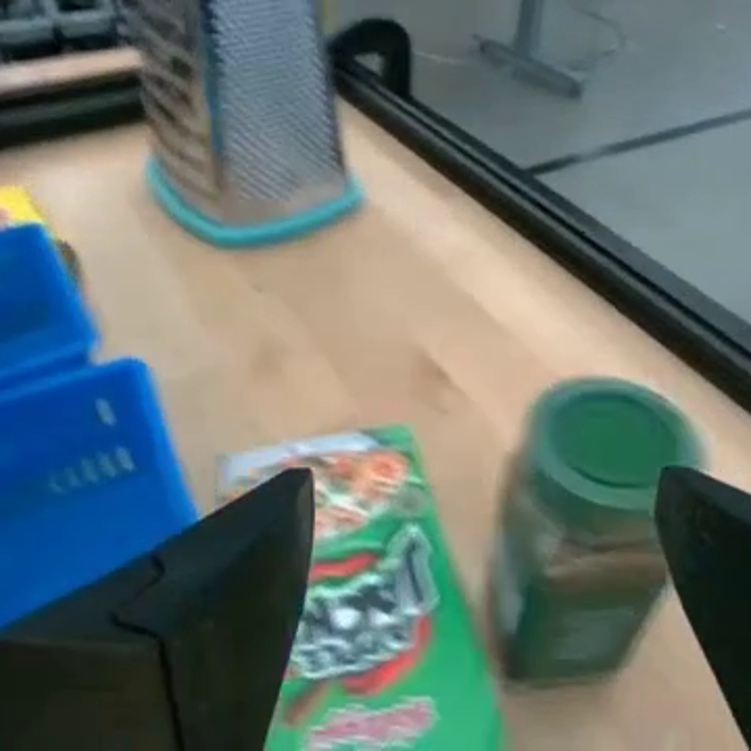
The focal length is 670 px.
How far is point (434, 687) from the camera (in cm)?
18.6
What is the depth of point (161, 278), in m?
0.393
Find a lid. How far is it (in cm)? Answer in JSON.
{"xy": [608, 434], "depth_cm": 16.8}
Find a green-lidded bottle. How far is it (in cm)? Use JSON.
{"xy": [578, 562], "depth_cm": 17.1}
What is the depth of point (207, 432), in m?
0.308
